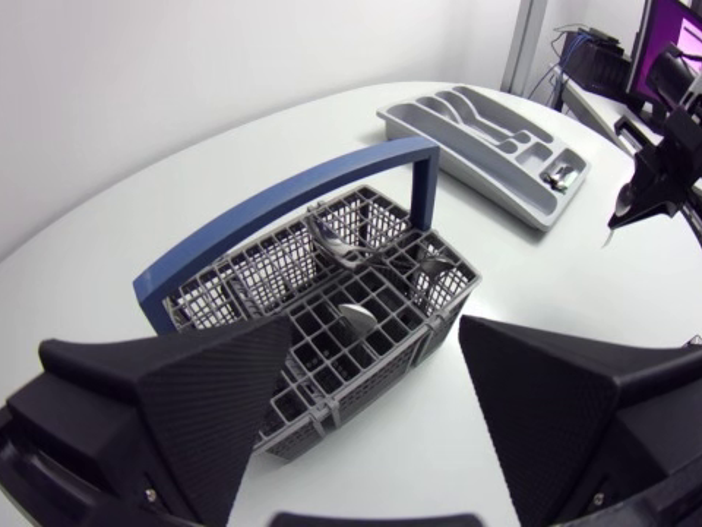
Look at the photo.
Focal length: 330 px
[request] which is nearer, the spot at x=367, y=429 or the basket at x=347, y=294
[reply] the basket at x=347, y=294
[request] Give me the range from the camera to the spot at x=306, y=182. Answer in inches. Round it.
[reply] around 7 in
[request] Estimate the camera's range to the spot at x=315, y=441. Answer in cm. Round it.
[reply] around 26 cm
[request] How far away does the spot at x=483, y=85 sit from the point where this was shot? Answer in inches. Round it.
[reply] around 43 in
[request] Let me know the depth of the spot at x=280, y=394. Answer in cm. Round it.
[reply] around 19 cm
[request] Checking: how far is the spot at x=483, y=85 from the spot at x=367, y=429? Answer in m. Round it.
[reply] around 1.27 m
